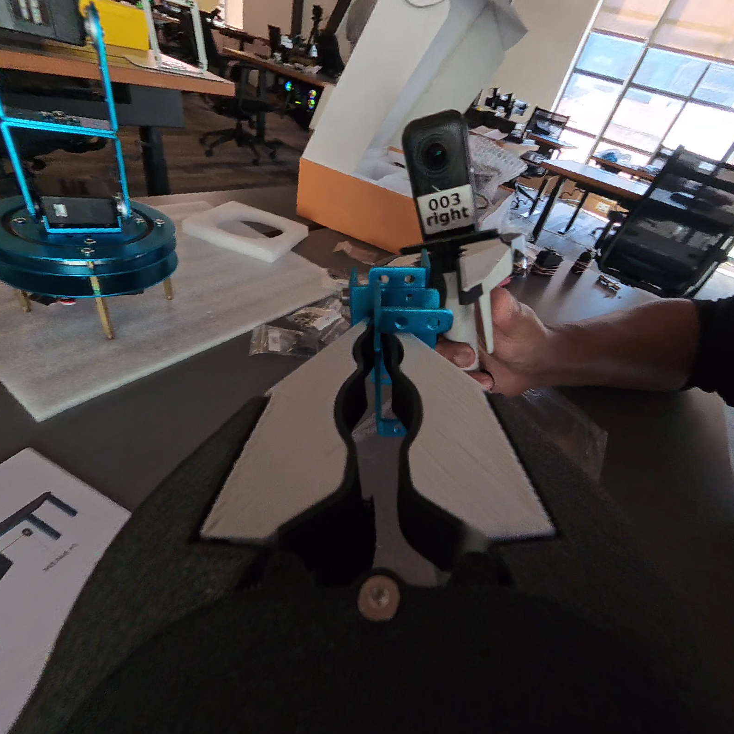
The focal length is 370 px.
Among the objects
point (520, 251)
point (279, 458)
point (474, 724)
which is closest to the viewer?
point (474, 724)

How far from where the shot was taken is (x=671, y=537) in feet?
0.889

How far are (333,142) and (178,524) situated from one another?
56.3cm

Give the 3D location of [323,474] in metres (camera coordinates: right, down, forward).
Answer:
(-0.008, 0.021, 0.075)

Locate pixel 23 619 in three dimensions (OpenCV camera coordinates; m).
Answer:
(-0.149, 0.110, 0.173)

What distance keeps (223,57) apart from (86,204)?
387.1cm

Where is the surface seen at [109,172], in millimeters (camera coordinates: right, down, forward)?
(-1658, -1263, 2464)

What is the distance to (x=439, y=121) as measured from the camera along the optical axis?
0.795 ft

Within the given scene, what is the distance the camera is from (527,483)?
71mm

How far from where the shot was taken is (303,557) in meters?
0.070

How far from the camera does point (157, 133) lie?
1319mm

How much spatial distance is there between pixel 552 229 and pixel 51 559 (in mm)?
4473

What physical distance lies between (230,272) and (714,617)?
492 millimetres

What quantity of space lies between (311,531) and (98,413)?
0.253 meters

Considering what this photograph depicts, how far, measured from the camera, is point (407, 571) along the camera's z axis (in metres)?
0.218

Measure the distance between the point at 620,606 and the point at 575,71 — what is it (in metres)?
6.629

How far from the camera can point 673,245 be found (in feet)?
6.168

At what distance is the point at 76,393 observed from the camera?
0.261m

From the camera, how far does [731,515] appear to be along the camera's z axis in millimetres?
299

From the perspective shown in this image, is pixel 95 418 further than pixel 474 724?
Yes

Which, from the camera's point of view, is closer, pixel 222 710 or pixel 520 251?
pixel 222 710

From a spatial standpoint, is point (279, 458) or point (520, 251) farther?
point (520, 251)

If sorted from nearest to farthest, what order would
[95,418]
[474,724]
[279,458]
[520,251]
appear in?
[474,724], [279,458], [520,251], [95,418]
